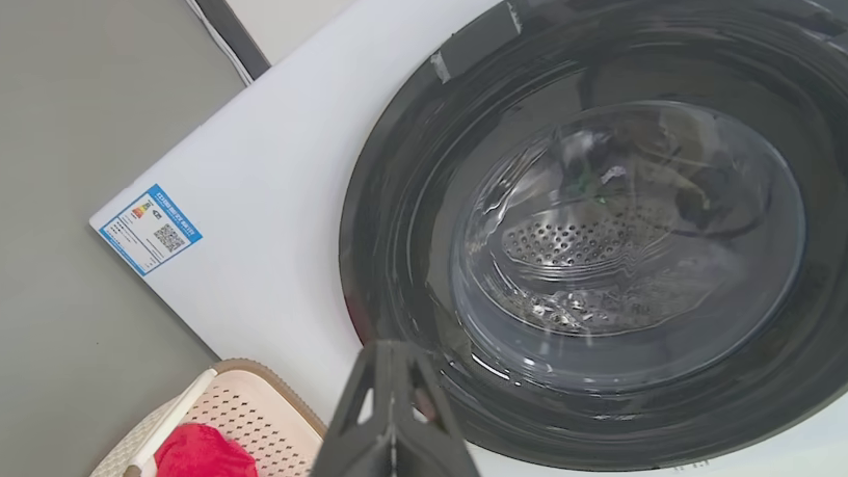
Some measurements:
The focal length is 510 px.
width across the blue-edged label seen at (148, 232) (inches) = 2.8
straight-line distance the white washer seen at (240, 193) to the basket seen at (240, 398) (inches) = 8.7
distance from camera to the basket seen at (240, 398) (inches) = 21.9
